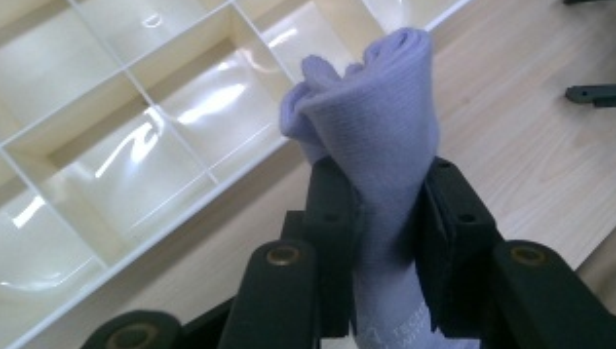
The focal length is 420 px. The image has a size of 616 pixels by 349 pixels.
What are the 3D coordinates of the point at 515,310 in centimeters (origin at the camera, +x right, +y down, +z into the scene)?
(3.0, 2.0, 6.0)

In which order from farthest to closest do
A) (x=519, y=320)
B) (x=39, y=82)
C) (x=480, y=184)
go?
(x=480, y=184) → (x=39, y=82) → (x=519, y=320)

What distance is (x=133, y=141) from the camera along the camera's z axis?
0.760ft

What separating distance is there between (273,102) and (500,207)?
0.171m

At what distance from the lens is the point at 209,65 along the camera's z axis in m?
0.242

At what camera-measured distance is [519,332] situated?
0.059 m

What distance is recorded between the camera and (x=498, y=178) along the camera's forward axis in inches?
11.25

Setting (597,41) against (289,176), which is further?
(597,41)

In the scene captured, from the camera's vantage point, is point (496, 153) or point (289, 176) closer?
point (289, 176)

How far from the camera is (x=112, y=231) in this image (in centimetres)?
22.8

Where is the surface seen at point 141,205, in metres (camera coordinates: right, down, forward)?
(-0.088, 0.016, 0.232)

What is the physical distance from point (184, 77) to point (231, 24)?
0.040 meters

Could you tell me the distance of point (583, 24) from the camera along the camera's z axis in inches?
12.12

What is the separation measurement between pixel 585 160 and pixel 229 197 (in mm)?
263

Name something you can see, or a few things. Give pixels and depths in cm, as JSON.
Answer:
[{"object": "cloth", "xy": [385, 153], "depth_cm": 8.7}]

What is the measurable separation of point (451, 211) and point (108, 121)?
20.3 cm

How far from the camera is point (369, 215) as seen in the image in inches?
3.68

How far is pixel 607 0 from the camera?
31.4cm
